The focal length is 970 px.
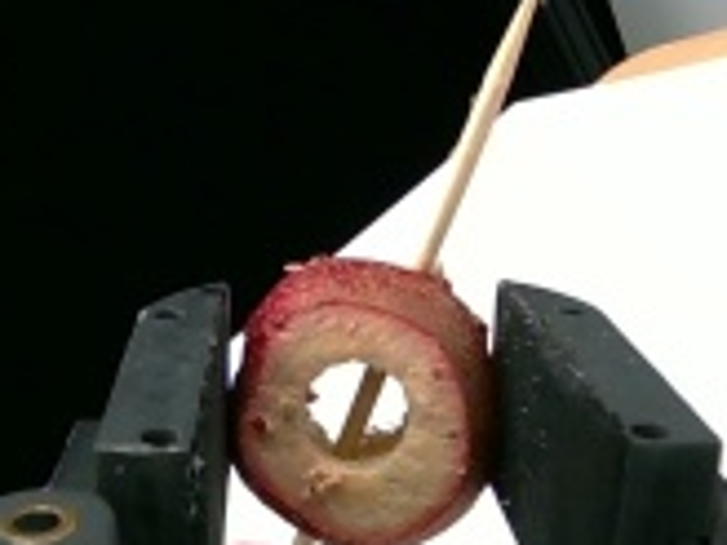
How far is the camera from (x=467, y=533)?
251mm

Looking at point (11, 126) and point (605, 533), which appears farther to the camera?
point (11, 126)

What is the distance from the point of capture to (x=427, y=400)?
9.2 centimetres

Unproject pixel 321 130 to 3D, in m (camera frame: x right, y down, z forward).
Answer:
(-0.065, -0.207, 1.425)

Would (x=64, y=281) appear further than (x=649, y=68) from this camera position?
Yes

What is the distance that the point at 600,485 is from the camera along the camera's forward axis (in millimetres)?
77

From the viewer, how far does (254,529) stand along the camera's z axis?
310 millimetres

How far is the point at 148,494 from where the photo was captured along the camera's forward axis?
7.1cm

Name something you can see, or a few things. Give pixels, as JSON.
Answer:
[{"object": "skewer", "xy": [485, 112]}, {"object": "cored fruit ring", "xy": [365, 409]}]

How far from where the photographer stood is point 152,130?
50.70 inches

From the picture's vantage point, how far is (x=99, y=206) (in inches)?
49.36

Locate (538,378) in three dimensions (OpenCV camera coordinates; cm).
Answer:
(1.6, 1.0, 8.9)

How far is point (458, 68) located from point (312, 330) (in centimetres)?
149.5

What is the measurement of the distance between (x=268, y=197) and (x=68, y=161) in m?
0.29

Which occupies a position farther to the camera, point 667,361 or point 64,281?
point 64,281

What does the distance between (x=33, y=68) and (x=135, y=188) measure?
7.88 inches

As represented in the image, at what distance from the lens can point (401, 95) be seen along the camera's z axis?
1.49 metres

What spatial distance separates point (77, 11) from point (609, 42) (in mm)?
791
